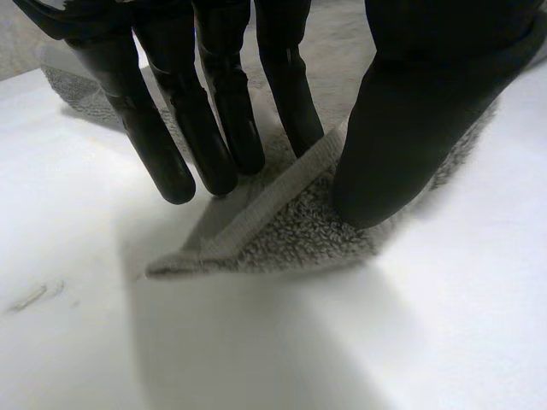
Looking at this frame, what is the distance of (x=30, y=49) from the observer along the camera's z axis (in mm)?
551

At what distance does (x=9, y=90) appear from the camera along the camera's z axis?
47.7 centimetres

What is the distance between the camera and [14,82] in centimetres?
51.8
